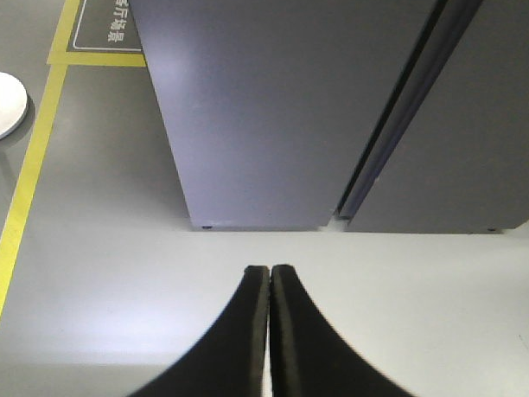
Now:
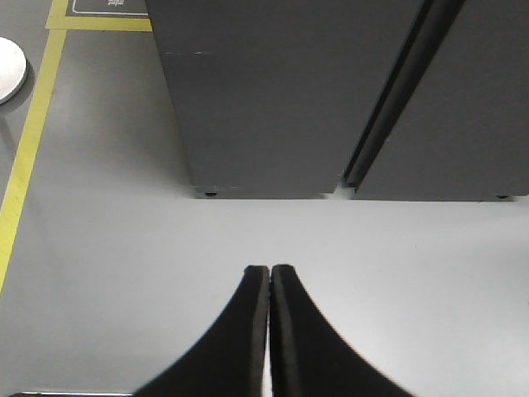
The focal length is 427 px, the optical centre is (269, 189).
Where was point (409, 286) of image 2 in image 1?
[402, 319]
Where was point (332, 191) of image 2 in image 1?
[325, 224]
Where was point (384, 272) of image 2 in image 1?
[377, 304]
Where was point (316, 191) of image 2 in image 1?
[310, 224]
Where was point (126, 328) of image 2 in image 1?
[122, 363]
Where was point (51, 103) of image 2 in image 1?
[51, 137]
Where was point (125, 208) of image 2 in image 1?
[122, 242]
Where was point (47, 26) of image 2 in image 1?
[48, 61]
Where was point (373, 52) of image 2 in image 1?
[361, 102]
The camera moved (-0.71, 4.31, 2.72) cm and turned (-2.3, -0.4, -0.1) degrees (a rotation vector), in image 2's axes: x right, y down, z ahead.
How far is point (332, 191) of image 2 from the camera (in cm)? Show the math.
In image 1: (325, 224)
Lens distortion: small
Without the rotation = (325, 224) rotated by (2.3, 0.4, 0.1) degrees = (328, 207)
Shift in y = 207 − 191 = 16 px
Pixels from centre = 207 − 189 = 18 px
Depth = (focal length × move down − pixels from centre × move ahead) / shift = (427 × 4.31 − 18 × 2.72) / 16 = (1840.37 − 48.96) / 16 = 1791.41 / 16 = 112.0 cm
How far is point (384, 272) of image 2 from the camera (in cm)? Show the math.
In image 1: (377, 304)
Lens distortion: small
Without the rotation = (377, 304) rotated by (2.3, 0.4, 0.1) degrees = (379, 286)
Shift in y = 286 − 272 = 14 px
Pixels from centre = 286 − 189 = 97 px
Depth = (focal length × move down − pixels from centre × move ahead) / shift = (427 × 4.31 − 97 × 2.72) / 14 = (1840.37 − 263.84) / 14 = 1576.53 / 14 = 112.6 cm
